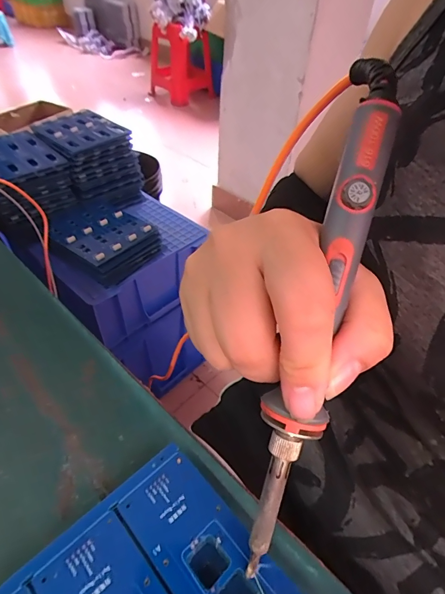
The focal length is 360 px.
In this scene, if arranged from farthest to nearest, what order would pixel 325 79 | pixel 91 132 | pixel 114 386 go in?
1. pixel 325 79
2. pixel 91 132
3. pixel 114 386

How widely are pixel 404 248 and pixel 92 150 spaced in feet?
2.77

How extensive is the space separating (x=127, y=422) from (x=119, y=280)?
1.848ft

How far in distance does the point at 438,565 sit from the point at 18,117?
2.08m

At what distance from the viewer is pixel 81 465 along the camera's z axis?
197 millimetres

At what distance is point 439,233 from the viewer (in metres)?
0.15

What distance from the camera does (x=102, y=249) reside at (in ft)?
2.39

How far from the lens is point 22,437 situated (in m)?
0.21

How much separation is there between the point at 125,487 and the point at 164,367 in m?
0.87

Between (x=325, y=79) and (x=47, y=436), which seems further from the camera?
(x=325, y=79)

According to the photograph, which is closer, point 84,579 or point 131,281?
point 84,579

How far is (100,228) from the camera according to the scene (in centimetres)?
78.6

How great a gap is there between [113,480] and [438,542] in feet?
0.61

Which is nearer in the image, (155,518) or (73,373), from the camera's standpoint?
(155,518)

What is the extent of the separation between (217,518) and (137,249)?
647 mm

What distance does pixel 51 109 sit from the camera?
5.966 ft

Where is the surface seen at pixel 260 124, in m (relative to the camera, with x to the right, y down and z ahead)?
(0.151, -0.696, 1.452)

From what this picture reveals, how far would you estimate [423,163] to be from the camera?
0.16 metres

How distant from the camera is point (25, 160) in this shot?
2.613 feet

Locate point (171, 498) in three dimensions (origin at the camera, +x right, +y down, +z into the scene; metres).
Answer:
(-0.024, 0.096, 0.172)

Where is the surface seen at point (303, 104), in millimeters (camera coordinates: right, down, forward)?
(313, -744, 1392)

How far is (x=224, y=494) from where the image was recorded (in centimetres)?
18.8

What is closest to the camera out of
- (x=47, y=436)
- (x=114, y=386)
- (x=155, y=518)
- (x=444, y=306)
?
(x=444, y=306)
